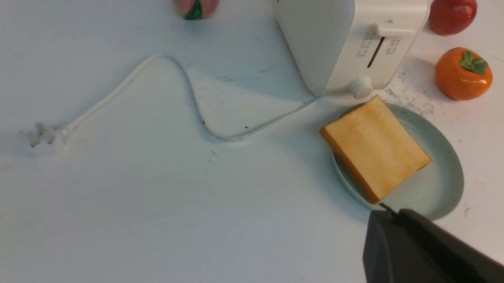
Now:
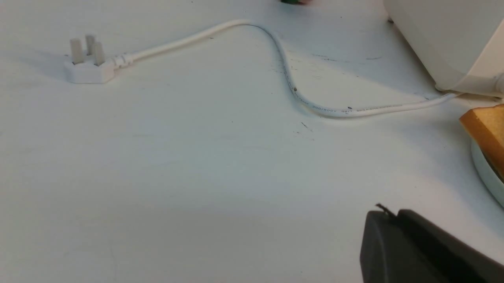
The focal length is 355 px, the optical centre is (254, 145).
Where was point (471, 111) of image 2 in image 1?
[324, 125]
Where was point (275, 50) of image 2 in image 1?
[185, 81]
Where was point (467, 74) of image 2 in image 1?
[326, 87]
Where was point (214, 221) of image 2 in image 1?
[158, 245]
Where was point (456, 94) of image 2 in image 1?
[325, 96]
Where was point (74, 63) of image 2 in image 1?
[32, 145]
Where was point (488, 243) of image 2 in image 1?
[332, 216]
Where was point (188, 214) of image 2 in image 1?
[141, 245]
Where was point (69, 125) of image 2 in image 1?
[45, 198]
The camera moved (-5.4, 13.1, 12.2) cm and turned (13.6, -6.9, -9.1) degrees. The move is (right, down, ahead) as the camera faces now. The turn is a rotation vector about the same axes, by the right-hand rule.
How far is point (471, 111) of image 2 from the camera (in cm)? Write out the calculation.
Same point in image 1: (324, 125)
Lens distortion: small
Corrected for the turn = (324, 125) rotated by (-13.6, 6.9, 9.1) degrees = (367, 226)
Parallax in y = 226 - 111 = 115 px
Pixels from centre = 226 - 145 = 81 px
Depth = (focal length * move down - pixels from centre * move ahead) / parallax = (355 * 13.1 - 81 * 12.2) / 115 = (4650.5 - 988.2) / 115 = 3662.3 / 115 = 31.8 cm
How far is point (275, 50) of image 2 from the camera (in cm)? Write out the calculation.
Same point in image 1: (185, 81)
Lens distortion: small
Corrected for the turn = (185, 81) rotated by (-13.6, 6.9, 9.1) degrees = (233, 160)
Parallax in y = 160 - 50 = 110 px
Pixels from centre = 160 - 145 = 15 px
Depth = (focal length * move down - pixels from centre * move ahead) / parallax = (355 * 13.1 - 15 * 12.2) / 110 = (4650.5 - 183) / 110 = 4467.5 / 110 = 40.6 cm
